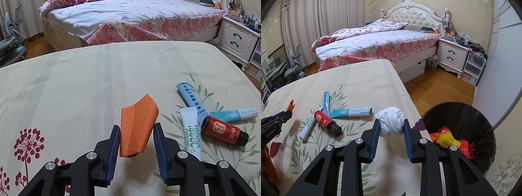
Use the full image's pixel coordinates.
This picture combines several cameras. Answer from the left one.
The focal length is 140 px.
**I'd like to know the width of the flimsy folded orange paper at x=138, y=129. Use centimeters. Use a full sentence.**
The flimsy folded orange paper at x=138, y=129 measures 3.0 centimeters across.

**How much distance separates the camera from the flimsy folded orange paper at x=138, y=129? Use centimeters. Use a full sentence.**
Along the camera's viewing axis, the flimsy folded orange paper at x=138, y=129 is 11.4 centimeters out.

